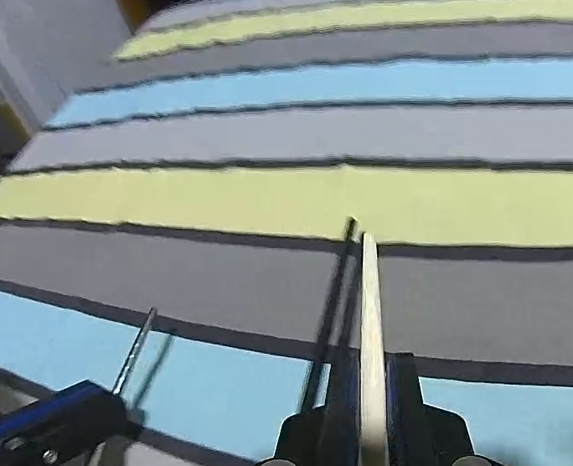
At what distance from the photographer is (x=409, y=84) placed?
29.1 centimetres

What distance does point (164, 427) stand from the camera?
0.638ft

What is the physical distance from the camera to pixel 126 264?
0.869ft

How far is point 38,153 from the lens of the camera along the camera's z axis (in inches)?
15.51

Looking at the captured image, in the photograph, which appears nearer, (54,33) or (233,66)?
(233,66)

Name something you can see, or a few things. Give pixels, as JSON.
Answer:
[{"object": "pale wooden chopstick", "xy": [375, 349]}]

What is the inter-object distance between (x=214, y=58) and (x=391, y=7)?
0.146 metres

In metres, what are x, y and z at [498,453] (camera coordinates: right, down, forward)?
(0.066, 0.071, 0.145)

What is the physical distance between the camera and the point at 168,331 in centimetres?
22.6

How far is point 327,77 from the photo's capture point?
1.064 feet

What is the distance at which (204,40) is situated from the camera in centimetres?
43.0

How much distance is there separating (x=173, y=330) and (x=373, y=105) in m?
0.165

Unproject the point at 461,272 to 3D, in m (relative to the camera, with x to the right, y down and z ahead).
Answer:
(0.068, 0.016, 0.195)

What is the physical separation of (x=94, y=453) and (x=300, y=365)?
9.8cm

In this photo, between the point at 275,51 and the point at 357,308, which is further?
the point at 275,51

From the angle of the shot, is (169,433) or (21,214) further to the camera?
(21,214)

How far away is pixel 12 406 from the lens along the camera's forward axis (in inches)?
8.96

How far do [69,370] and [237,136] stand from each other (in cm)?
16.6
